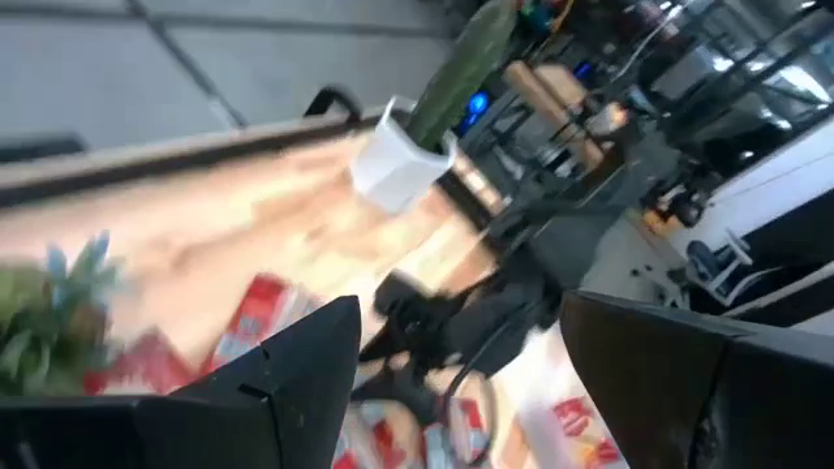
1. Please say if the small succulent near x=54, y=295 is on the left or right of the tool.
left
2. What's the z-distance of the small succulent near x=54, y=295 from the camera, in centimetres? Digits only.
28.7
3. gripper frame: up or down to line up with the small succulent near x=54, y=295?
down
